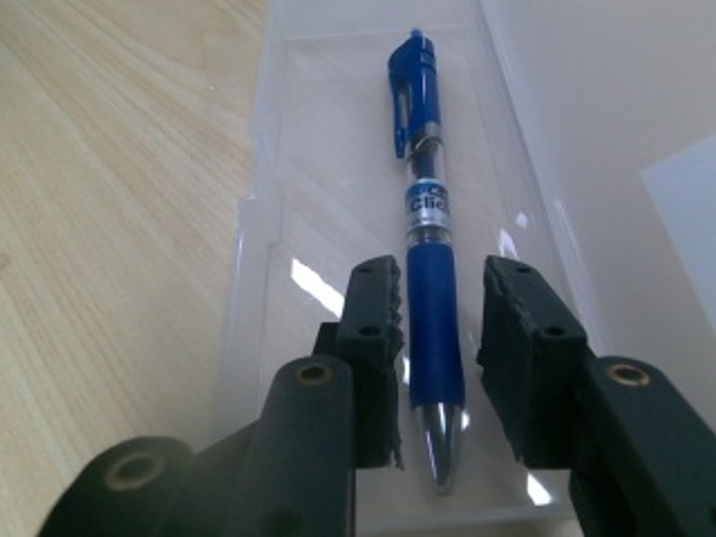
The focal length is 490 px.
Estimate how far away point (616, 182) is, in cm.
14.3
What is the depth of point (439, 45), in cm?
18.2
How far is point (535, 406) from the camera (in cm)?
7.3
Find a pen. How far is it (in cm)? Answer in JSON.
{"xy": [435, 383], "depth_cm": 9.9}
